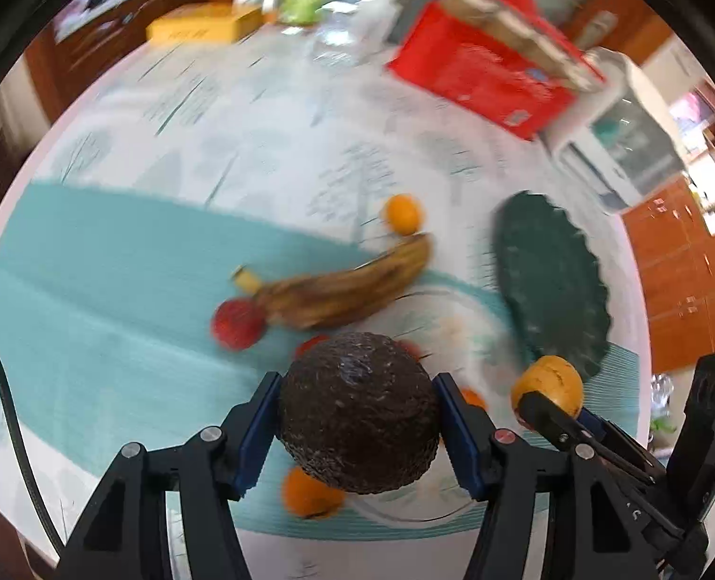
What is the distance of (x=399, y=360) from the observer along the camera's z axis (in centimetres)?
9.9

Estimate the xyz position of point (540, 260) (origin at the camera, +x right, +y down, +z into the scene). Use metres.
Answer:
(0.217, -0.037, 0.295)

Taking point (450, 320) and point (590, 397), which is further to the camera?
point (590, 397)

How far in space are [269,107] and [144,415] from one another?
1.018 ft

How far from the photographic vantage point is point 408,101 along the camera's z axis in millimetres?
338

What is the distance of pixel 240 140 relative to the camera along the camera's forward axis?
0.236 meters

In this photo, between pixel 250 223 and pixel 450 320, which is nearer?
pixel 250 223

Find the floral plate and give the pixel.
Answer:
(422,514)

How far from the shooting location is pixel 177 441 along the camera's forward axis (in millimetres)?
146

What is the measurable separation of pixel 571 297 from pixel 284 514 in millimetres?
383

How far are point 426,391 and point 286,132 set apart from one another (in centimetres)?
26.7

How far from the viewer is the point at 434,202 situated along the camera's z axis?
10.93 inches

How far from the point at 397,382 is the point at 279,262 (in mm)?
146

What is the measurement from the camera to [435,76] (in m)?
0.334

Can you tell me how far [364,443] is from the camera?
0.255 feet

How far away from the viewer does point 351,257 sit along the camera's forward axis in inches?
8.97

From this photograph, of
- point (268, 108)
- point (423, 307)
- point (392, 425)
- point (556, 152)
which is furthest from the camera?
point (556, 152)

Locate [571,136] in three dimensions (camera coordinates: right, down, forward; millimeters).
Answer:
(378, -279, 358)
